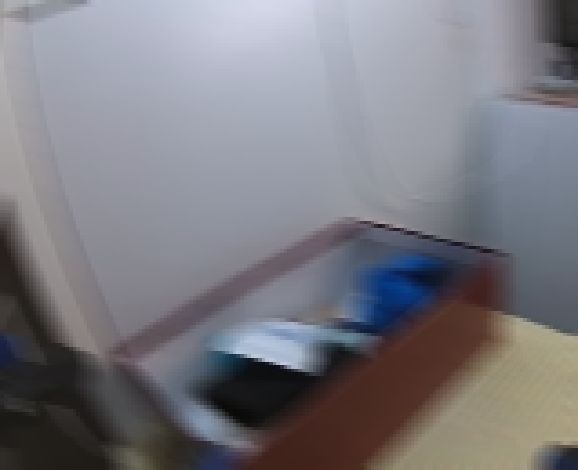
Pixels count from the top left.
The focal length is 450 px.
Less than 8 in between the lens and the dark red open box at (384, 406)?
No

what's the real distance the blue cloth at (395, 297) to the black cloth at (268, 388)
Roughly 5.2 in

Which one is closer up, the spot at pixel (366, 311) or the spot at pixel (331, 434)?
The spot at pixel (331, 434)

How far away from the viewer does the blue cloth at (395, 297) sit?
Roughly 14.5 in

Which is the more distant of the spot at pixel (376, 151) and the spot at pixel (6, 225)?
The spot at pixel (376, 151)

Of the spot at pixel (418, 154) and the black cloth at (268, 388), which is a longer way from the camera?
The spot at pixel (418, 154)

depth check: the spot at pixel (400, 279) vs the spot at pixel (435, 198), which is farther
The spot at pixel (435, 198)

